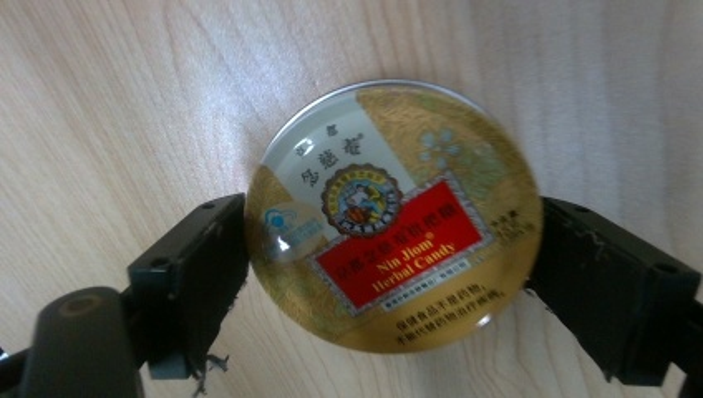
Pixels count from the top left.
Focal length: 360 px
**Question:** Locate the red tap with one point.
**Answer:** I don't see a red tap.

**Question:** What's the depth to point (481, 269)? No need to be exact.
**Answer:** 0.08 m

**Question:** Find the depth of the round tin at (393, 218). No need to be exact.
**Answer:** 0.08 m

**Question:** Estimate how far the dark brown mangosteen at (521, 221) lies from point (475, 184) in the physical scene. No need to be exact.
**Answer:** There isn't a dark brown mangosteen in this view.

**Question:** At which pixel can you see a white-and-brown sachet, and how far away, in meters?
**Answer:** I don't see the white-and-brown sachet anywhere in the frame.

